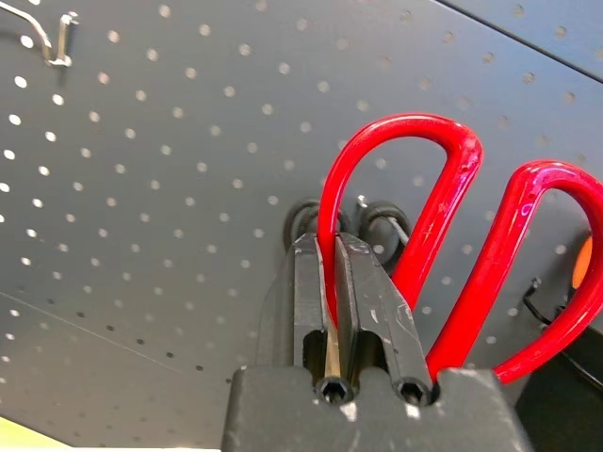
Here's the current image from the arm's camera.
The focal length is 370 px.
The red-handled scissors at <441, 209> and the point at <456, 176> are 0.4 inches apart.
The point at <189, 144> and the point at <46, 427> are 11.0 inches apart.
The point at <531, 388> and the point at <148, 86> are 10.3 inches apart.
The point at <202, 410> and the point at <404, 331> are 10.4 inches apart.
